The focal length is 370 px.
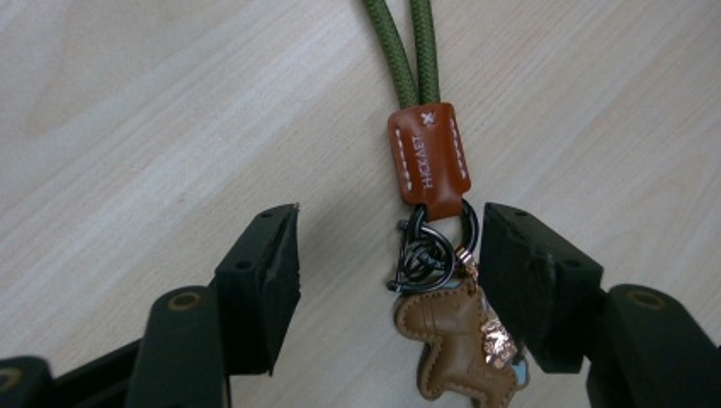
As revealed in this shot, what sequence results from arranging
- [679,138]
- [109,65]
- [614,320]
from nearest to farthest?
[614,320], [109,65], [679,138]

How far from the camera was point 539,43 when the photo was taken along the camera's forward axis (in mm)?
141

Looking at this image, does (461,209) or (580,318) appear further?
(461,209)

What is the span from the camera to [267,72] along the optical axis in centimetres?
12.6

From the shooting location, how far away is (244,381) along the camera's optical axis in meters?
0.127

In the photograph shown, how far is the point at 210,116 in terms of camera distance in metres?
0.124

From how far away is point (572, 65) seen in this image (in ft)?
0.472

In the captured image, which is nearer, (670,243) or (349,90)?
(349,90)

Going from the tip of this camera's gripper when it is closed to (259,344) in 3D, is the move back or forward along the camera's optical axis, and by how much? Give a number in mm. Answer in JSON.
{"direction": "back", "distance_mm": 43}

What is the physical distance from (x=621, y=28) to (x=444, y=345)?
14.4 cm

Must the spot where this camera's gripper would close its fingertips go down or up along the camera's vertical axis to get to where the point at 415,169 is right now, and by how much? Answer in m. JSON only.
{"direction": "up", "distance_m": 0.019}

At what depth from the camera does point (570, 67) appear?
0.471ft

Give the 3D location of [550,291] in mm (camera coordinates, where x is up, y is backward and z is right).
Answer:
(-17, -70, 36)

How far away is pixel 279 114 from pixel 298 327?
0.074 m

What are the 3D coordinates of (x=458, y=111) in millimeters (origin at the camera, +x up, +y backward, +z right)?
(35, -137, 36)

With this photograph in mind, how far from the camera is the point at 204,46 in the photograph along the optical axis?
12.3cm

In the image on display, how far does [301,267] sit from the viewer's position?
0.130m

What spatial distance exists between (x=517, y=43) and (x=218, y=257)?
135 mm

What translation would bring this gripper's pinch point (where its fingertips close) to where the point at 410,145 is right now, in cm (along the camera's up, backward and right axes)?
(2.7, -1.0, 0.7)

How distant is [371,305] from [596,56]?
0.430 feet

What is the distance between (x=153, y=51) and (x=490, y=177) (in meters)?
0.125

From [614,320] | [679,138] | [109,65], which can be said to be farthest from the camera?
[679,138]

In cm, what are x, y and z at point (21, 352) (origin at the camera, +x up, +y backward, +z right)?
(-4.7, -11.6, -10.8)

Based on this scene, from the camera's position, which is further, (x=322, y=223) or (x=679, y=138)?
(x=679, y=138)

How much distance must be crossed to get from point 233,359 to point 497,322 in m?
0.102

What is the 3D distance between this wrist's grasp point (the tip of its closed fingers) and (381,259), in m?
0.024

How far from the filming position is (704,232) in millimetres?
156
